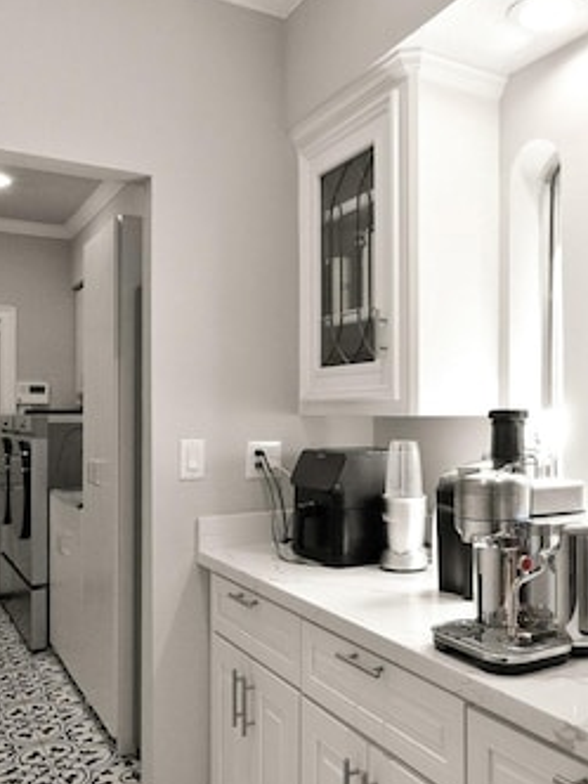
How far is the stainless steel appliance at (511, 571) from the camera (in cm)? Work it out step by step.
Opposite edges: (502, 468), (502, 672)
Real span ≈ 35.0 cm
Apparent span = 672 − 468 = 204 px
Focal length ≈ 810 px
Depth = focal length × real span / apparent span = 810 × 35.0 / 204 = 139.0 cm
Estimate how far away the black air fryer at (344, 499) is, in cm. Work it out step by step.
Opposite edges: (338, 447), (338, 567)
Real span ≈ 32.2 cm
Apparent span = 567 − 447 = 120 px
Depth = focal length × real span / apparent span = 810 × 32.2 / 120 = 217.4 cm
